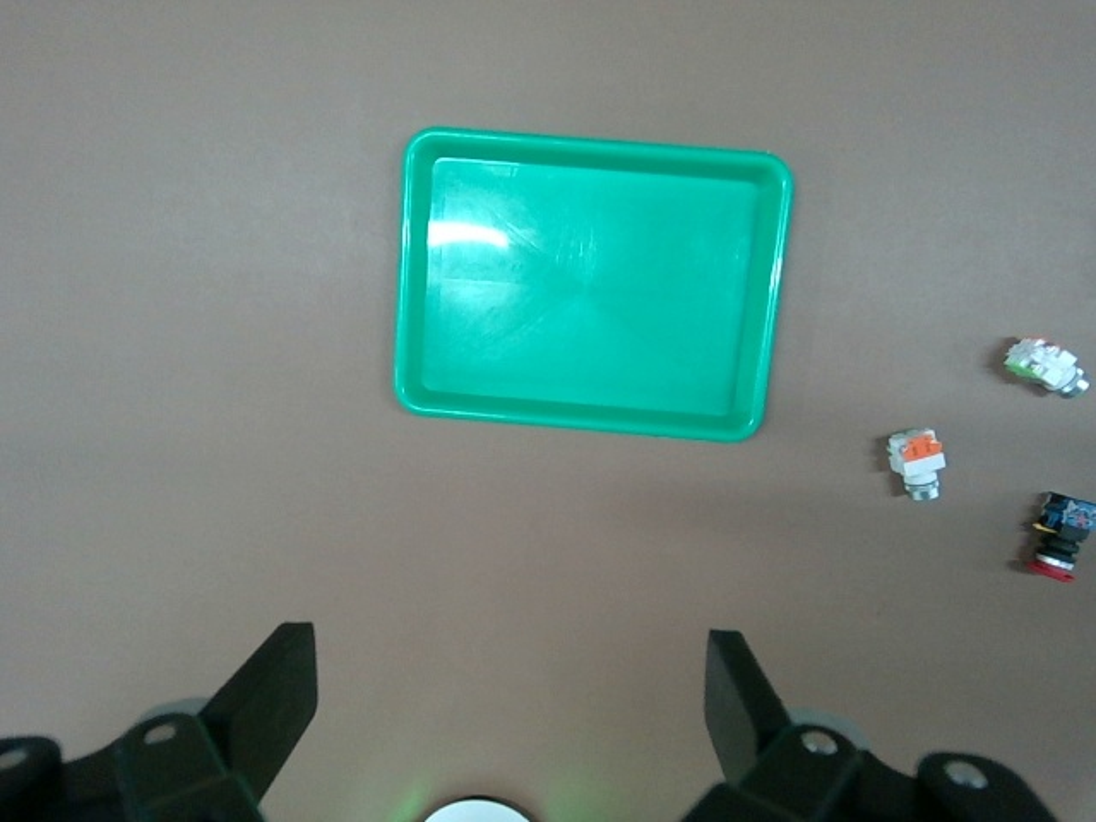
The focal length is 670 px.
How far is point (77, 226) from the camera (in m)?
0.616
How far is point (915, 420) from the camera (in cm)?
62.5
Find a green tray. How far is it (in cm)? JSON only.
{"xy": [591, 281], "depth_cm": 61.0}
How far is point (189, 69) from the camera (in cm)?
58.9
